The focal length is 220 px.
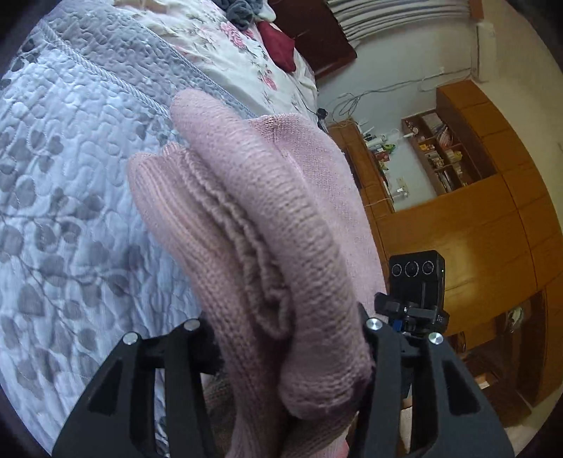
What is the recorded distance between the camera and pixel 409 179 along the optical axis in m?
2.158

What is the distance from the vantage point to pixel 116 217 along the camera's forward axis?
140 millimetres

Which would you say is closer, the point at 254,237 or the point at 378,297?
the point at 254,237

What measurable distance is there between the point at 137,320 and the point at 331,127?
97.67 inches

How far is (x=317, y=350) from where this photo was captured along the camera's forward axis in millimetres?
68

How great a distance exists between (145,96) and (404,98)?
8.643 feet

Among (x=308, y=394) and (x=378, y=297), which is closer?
(x=308, y=394)

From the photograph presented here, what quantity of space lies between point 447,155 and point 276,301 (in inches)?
107.57

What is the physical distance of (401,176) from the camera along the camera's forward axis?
2223 mm

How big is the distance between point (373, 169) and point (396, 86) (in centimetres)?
105.7

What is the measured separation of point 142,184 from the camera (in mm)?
86

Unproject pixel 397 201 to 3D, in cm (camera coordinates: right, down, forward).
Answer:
(127.4, -33.5, 214.0)

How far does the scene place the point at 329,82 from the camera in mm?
1683

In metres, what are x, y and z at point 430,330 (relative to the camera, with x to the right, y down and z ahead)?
(0.183, 0.122, 0.200)

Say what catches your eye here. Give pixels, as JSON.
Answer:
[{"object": "quilted bedspread", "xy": [70, 197]}, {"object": "pink knit garment", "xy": [267, 225]}]

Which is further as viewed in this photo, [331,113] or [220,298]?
[331,113]

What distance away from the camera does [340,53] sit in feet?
4.215

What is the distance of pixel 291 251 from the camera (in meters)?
0.070
